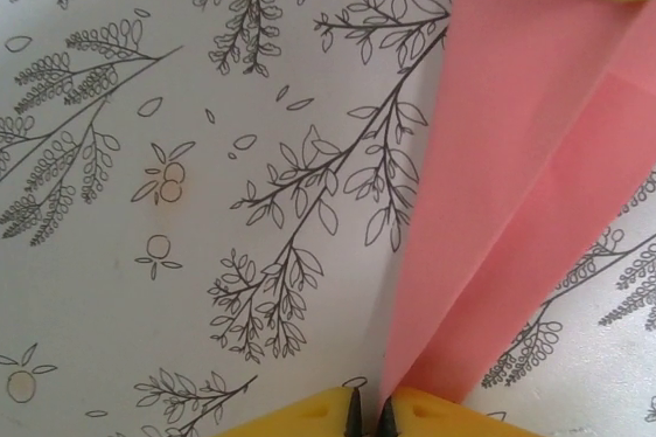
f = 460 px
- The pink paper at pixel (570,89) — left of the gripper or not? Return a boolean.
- false
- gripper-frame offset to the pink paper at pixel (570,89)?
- right: 34 mm, up: 62 mm, forward: 11 mm
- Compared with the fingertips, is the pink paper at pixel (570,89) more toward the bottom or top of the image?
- top
